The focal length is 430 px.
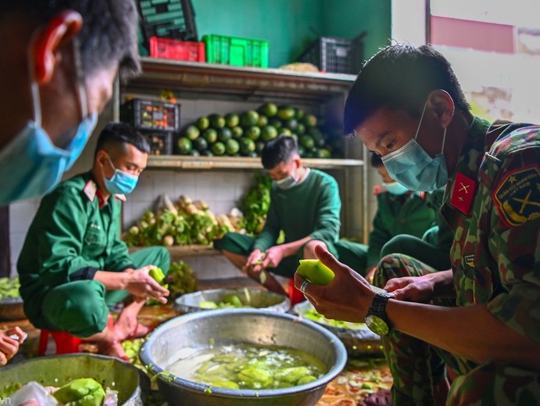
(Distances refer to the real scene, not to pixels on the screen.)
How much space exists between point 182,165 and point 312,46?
6.52 ft

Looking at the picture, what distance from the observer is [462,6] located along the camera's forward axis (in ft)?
11.5

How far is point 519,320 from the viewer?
3.00ft

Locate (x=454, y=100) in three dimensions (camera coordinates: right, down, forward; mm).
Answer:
(592, -329, 1355)

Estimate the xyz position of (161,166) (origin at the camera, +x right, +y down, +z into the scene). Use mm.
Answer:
(-1127, -378, 4437)

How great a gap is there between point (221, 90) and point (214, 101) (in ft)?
0.49

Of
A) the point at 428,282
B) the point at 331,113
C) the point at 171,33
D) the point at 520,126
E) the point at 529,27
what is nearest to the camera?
the point at 520,126

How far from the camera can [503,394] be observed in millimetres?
904

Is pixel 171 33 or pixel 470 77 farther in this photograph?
pixel 171 33

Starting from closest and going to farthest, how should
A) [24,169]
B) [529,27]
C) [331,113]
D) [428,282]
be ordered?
[24,169], [428,282], [529,27], [331,113]

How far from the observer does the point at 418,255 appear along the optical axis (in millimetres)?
1948

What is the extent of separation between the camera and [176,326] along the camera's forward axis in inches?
84.2

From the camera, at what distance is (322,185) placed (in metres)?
3.46

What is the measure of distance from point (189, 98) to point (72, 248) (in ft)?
9.55

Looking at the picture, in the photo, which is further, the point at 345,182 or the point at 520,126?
the point at 345,182

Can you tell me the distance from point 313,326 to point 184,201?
2802 mm

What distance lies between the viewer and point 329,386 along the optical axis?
2051 mm

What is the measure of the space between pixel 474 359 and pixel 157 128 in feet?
11.5

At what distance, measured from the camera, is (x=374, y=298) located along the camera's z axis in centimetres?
117

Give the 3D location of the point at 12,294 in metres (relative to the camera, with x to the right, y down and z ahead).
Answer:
(-1.88, 0.67, 3.13)

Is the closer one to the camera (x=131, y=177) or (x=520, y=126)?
(x=520, y=126)

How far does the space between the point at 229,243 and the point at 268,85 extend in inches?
69.1

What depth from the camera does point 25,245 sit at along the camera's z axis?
2293 millimetres
